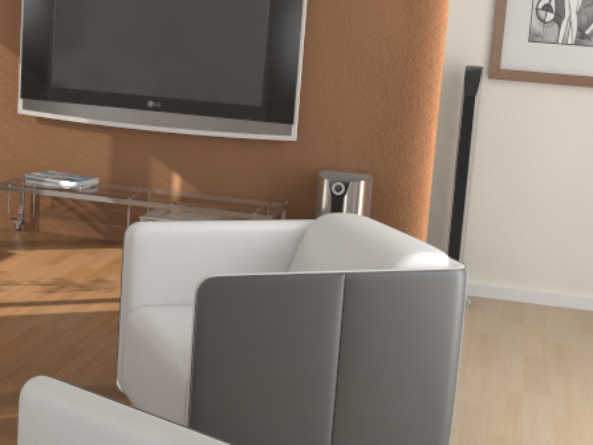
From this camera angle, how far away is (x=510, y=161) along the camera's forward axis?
5.91 meters

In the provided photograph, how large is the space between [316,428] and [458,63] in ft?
9.24

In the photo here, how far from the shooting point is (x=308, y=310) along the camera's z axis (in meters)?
3.45

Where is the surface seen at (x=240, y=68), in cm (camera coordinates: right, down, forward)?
(-30, -82, 624)

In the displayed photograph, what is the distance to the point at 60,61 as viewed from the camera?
6.43 m

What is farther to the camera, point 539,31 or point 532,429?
point 539,31

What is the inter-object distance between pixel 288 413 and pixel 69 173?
3.48 m

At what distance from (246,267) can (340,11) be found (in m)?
2.45

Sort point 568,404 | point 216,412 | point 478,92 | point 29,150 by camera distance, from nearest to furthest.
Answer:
point 216,412, point 568,404, point 478,92, point 29,150

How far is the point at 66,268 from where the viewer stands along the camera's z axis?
5922mm

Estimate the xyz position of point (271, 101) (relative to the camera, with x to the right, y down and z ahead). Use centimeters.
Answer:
(-14, -64, 624)

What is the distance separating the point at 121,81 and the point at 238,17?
74cm

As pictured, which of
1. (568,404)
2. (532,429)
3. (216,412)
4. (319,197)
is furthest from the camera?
(319,197)

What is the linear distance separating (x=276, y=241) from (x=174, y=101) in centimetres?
238

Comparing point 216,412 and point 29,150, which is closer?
point 216,412

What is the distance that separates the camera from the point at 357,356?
3.55 m

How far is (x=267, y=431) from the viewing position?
348 centimetres

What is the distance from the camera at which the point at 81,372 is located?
4.41 metres

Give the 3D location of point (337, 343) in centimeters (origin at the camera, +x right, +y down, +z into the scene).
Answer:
(12, 36, 352)

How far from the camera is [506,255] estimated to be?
236 inches

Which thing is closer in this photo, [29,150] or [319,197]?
[319,197]

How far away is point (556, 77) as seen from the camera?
5.77 metres

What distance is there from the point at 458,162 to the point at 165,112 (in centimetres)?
166
